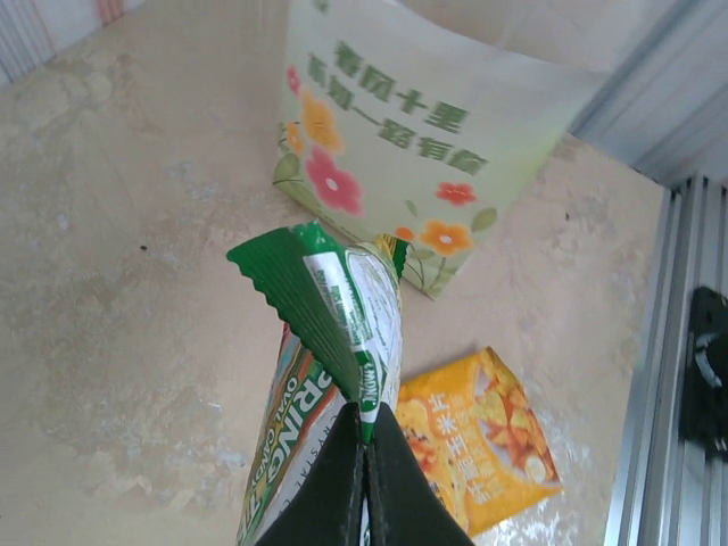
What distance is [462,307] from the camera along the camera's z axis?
0.45 metres

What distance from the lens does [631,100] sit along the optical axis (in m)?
0.61

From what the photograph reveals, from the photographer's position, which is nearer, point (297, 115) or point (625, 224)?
point (297, 115)

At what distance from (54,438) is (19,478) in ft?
0.10

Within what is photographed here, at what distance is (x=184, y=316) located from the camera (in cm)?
37.8

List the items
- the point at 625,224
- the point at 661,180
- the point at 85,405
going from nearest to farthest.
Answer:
the point at 85,405
the point at 625,224
the point at 661,180

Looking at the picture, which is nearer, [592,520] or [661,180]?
[592,520]

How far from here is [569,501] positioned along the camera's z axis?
379 millimetres

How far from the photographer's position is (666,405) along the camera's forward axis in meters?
0.45

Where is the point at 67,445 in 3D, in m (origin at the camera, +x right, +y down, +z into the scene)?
(-0.210, 0.126, 0.316)

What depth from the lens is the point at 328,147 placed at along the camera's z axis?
0.34m

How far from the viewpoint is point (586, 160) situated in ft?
1.96

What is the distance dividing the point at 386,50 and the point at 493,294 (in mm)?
288

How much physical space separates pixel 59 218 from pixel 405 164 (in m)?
0.31

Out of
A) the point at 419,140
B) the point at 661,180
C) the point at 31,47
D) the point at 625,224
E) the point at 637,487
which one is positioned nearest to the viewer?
the point at 419,140

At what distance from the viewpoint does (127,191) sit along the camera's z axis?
1.382 feet

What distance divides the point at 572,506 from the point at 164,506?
331 millimetres

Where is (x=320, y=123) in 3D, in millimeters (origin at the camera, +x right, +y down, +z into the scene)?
(-29, -108, 327)

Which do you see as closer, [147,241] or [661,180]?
[147,241]

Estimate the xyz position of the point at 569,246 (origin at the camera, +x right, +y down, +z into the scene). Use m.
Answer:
(0.246, -0.028, 0.518)

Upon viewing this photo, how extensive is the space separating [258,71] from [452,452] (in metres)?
0.47

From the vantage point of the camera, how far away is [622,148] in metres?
0.67

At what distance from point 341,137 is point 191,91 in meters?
0.27
